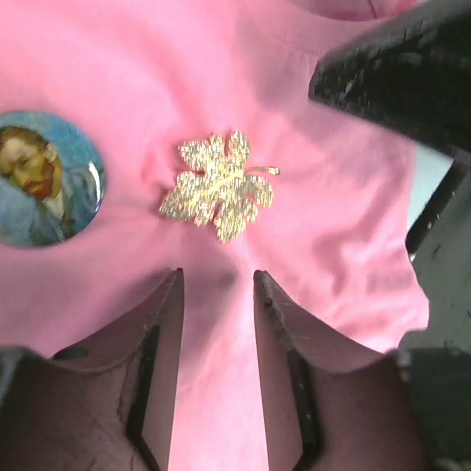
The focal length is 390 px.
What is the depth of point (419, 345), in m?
0.215
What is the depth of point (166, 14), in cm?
13.9
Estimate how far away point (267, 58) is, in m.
0.157
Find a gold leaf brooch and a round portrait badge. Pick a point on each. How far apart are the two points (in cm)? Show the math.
Gold leaf brooch: at (217, 186), depth ≈ 15.2 cm
Round portrait badge: at (30, 177), depth ≈ 12.4 cm
Difference across the image ≈ 6.0 cm
Depth difference = 15.2 − 12.4 = 2.8 cm
Straight-line distance = √(difference across the image² + depth difference²) = √(6.0² + 2.8²) = 6.6 cm
